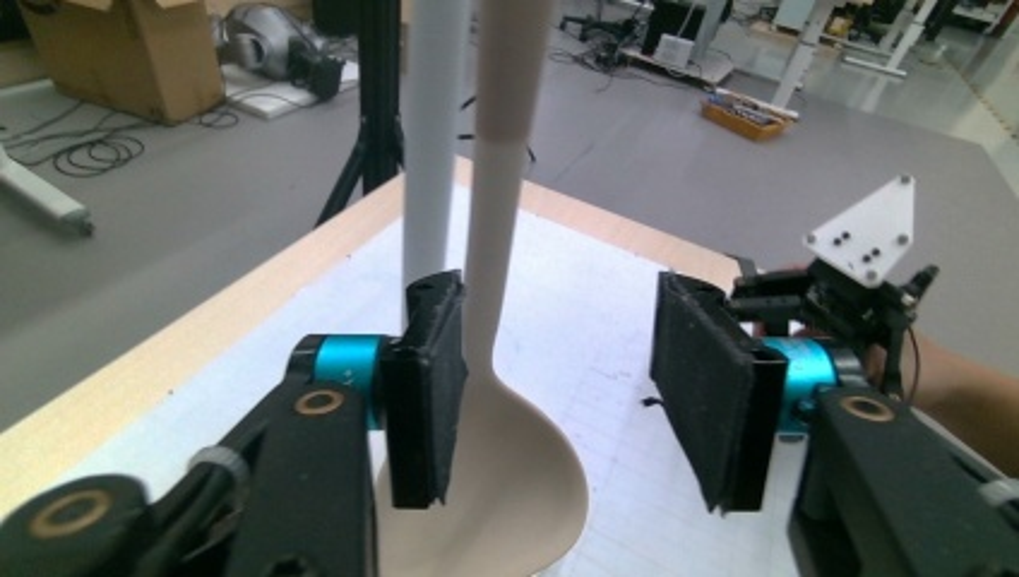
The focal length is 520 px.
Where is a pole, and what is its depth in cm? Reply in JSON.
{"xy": [436, 145], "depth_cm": 18.1}
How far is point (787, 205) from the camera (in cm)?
208.1
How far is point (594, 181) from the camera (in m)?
1.983
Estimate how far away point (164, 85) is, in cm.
172.5
